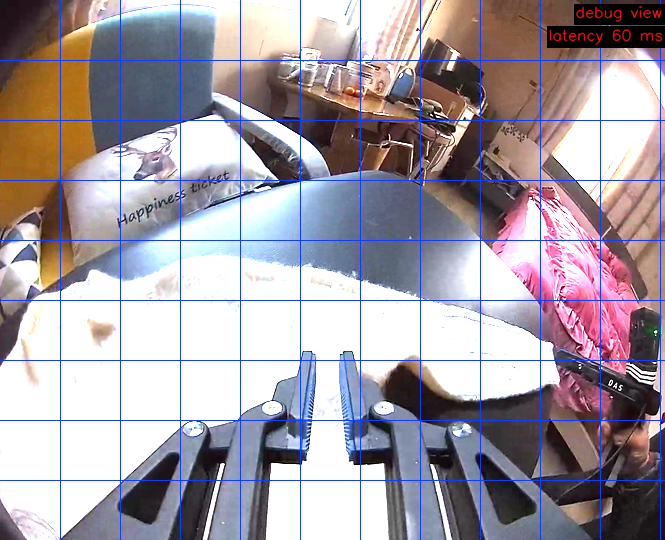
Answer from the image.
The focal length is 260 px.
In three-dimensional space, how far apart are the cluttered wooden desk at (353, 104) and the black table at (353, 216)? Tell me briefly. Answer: Best guess: 28.8 inches.
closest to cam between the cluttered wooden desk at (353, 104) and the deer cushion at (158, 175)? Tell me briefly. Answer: The deer cushion is in front.
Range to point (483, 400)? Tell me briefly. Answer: Depth: 9.7 inches.
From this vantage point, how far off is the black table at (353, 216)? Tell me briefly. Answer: Around 14.7 inches.
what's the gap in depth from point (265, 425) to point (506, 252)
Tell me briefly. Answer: 38.1 inches.
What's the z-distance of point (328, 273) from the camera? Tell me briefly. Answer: That's 11.0 inches.
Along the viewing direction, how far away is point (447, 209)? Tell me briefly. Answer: 19.6 inches.
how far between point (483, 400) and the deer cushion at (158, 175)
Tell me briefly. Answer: It comes to 27.6 inches.
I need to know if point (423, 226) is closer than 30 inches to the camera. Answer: Yes
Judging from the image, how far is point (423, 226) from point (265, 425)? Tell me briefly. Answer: roughly 16.8 inches
